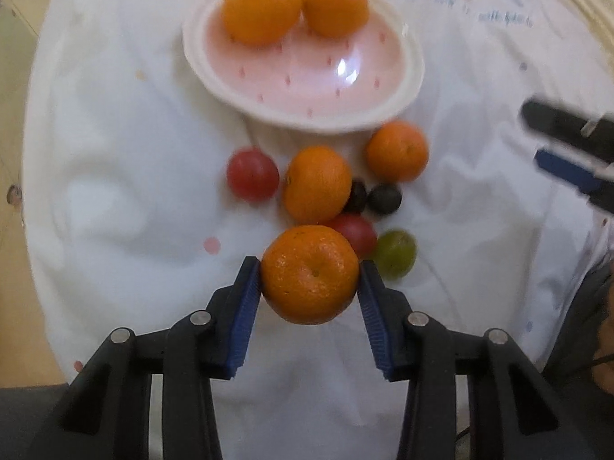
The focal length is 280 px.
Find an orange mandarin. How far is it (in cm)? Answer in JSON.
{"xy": [309, 274], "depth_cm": 10.3}
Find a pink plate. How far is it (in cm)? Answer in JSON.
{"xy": [307, 87], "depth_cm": 20.7}
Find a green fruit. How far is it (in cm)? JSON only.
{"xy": [395, 252], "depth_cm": 16.0}
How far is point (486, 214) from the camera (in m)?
0.19
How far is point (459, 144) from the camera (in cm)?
20.9
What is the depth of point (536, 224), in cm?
18.8
